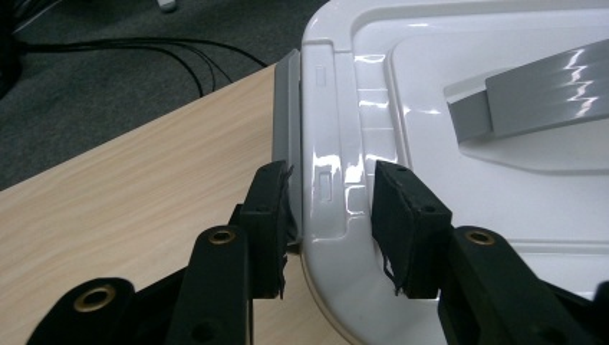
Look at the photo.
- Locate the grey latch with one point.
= (287, 117)
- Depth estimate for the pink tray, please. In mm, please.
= No pink tray in view
